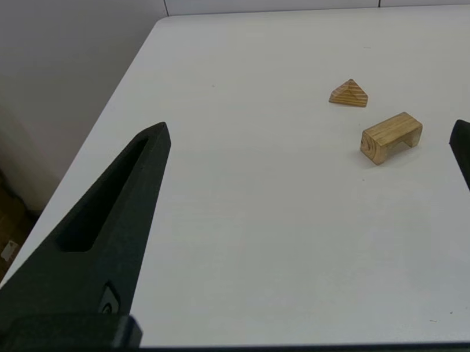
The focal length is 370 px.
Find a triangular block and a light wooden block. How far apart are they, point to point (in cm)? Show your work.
Triangular block: at (348, 95), depth ≈ 47.9 cm
Light wooden block: at (400, 130), depth ≈ 39.3 cm
Difference in the image plane ≈ 6.3 cm
Depth difference = 47.9 - 39.3 = 8.6 cm
Straight-line distance = √(difference in the image plane² + depth difference²) = √(6.3² + 8.6²) = 10.7 cm
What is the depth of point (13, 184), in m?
1.159
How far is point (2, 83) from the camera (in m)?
0.817
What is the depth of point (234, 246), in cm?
33.2
